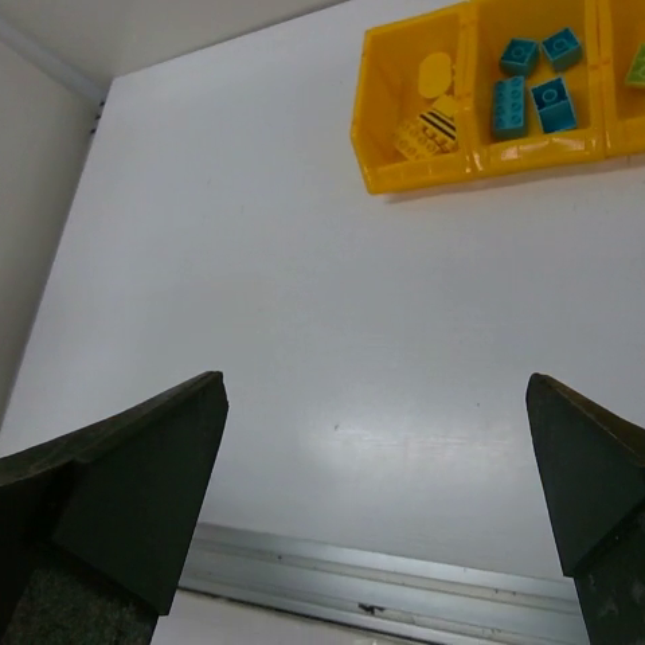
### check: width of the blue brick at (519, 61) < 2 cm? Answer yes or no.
no

